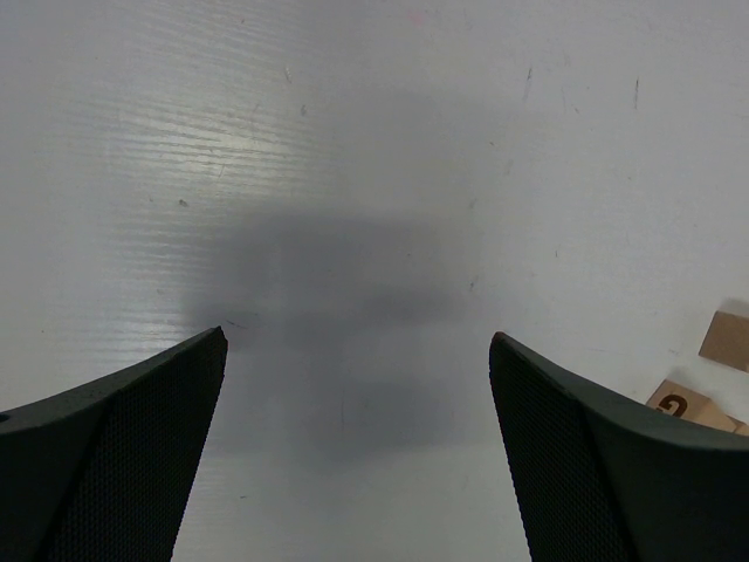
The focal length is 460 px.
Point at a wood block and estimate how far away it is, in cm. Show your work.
Position in the image: (727, 340)
Opposite edges: (723, 363), (739, 316)
Apparent size = sqrt((739 - 723)^2 + (363 - 316)^2) = 50 px
Real size: about 2.9 cm
Depth = focal length * real size / apparent size = 460 * 2.9 / 50 = 26.7 cm
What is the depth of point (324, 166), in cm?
20.5
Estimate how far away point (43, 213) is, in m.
0.182
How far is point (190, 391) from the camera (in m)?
0.121
